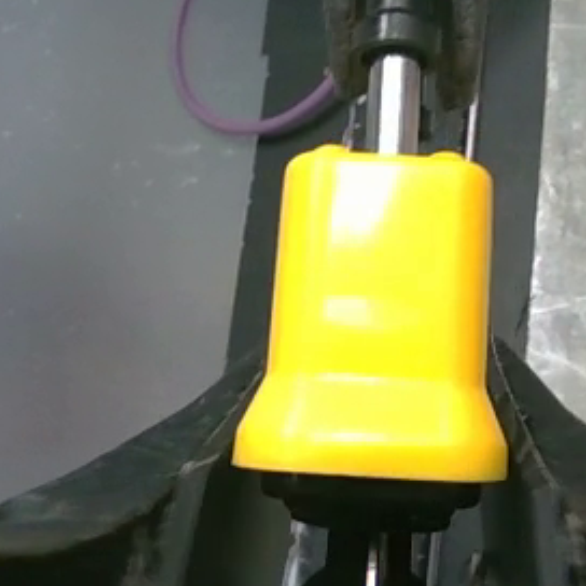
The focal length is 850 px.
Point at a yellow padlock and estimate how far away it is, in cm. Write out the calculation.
Position in the image: (373, 386)
Edges: (368, 476), (386, 155)
Span in the image = √((386 − 368)² + (476 − 155)²) = 322 px
True span ≈ 3.4 cm
Depth = focal length × true span / span in the image = 850 × 3.4 / 322 = 9.0 cm
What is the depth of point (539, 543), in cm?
6.6
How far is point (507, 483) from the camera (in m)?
0.095
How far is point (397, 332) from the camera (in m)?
0.089
